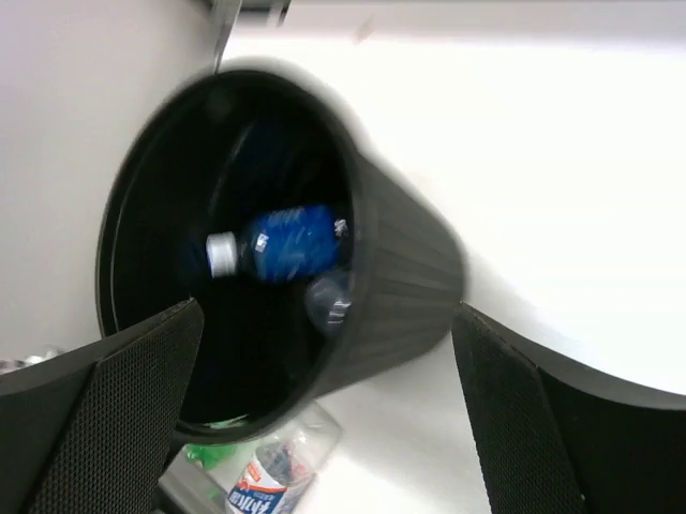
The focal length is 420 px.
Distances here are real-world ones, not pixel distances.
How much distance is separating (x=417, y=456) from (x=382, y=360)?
208 mm

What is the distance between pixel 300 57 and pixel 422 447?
0.533m

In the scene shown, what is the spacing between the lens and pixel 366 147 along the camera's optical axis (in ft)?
1.707

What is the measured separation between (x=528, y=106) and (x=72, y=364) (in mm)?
458

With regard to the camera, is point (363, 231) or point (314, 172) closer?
point (363, 231)

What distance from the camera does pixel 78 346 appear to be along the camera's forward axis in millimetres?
765

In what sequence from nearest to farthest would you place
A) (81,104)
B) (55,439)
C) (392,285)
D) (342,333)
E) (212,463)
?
1. (55,439)
2. (342,333)
3. (392,285)
4. (212,463)
5. (81,104)

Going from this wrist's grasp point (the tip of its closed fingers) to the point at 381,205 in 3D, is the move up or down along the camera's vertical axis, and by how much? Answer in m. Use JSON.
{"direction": "up", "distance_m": 0.049}

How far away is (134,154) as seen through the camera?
311mm

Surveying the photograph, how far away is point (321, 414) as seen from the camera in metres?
0.499

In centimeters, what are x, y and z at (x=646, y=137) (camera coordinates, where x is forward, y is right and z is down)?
(37.3, 27.3, -11.3)

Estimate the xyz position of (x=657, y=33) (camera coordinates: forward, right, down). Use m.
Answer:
(0.379, 0.286, -0.209)

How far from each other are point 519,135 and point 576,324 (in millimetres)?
197

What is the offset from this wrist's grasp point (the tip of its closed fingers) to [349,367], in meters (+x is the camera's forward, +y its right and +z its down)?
(0.085, 0.010, 0.042)

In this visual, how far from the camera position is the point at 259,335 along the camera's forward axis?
40.9 cm

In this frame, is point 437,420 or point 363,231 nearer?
point 363,231

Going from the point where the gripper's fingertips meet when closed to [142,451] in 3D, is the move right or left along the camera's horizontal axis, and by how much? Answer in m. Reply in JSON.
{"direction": "left", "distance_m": 0.045}

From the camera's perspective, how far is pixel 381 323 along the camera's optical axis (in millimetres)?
242

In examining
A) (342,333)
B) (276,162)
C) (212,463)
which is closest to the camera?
(342,333)

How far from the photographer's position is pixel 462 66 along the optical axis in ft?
1.544

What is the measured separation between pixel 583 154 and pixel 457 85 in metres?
0.159

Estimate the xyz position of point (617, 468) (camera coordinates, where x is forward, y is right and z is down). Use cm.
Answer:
(6.1, 4.0, 3.0)

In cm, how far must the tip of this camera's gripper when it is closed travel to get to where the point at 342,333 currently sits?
5.5

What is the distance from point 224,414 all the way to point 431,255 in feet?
0.625

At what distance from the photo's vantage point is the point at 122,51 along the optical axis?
0.653 meters

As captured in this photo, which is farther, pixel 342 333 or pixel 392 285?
pixel 392 285

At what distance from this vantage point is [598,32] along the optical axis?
40.3 cm
